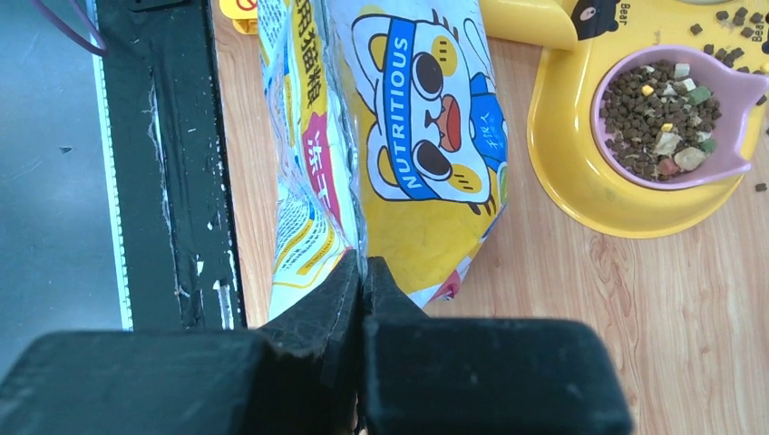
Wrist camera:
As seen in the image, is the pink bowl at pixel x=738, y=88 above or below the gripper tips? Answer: In the image, the pink bowl at pixel x=738, y=88 is above the gripper tips.
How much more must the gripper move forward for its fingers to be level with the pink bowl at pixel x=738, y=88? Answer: Around 21.3 centimeters forward.
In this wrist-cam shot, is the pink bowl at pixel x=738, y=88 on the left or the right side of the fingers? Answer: Right, no doubt.
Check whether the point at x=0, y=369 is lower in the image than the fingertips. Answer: Yes.
